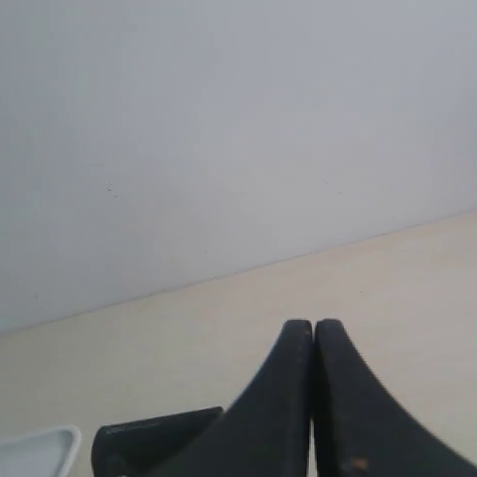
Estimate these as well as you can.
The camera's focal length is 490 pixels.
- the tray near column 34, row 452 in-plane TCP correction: 9.5 inches left; 10.8 inches down.
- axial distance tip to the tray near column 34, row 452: 9.4 inches.
